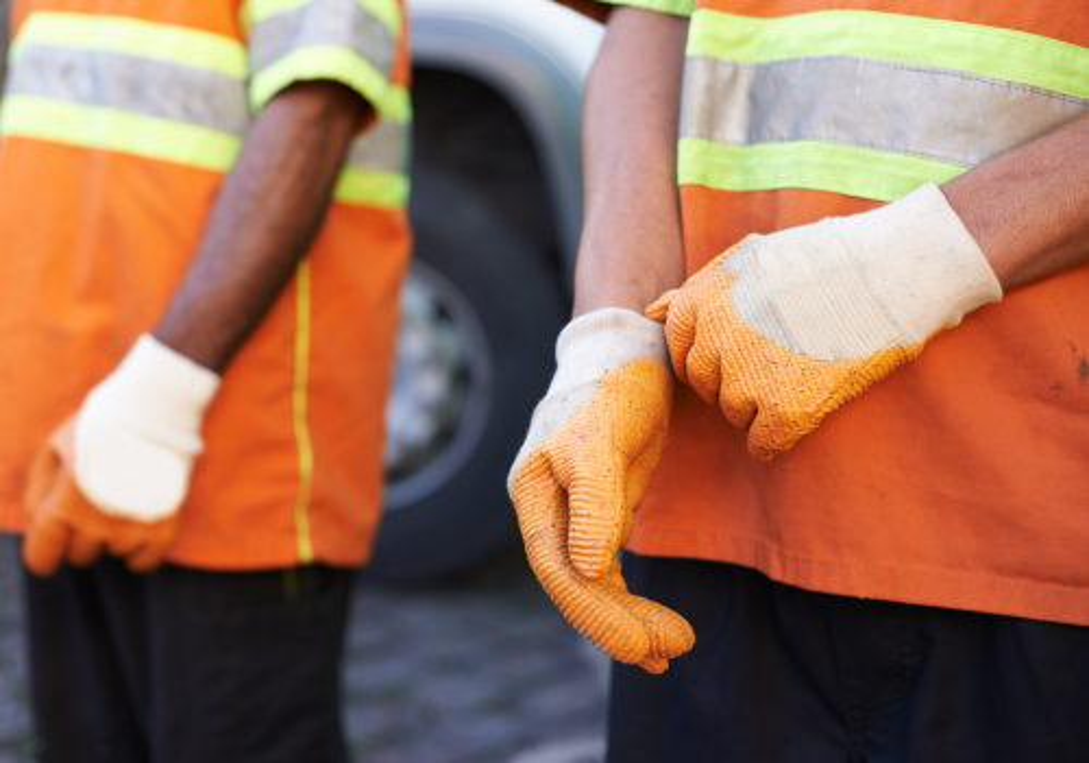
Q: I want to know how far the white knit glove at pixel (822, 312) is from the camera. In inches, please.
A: Maybe 30.4 in.
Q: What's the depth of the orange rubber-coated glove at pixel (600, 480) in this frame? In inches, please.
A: It's roughly 30.0 in from the lens.
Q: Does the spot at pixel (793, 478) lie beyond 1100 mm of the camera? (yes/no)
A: no
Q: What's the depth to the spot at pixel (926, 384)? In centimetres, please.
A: Depth: 80.2 cm.
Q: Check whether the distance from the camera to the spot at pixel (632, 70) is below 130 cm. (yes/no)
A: yes
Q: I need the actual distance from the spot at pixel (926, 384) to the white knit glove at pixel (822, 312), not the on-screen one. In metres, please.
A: Just about 0.089 m.
